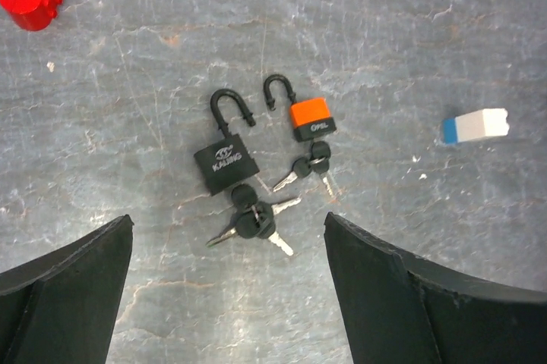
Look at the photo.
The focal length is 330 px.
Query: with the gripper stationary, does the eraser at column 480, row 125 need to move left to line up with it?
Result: Yes.
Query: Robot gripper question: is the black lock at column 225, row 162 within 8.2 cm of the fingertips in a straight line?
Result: No.
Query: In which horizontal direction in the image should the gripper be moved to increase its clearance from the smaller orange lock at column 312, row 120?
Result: left
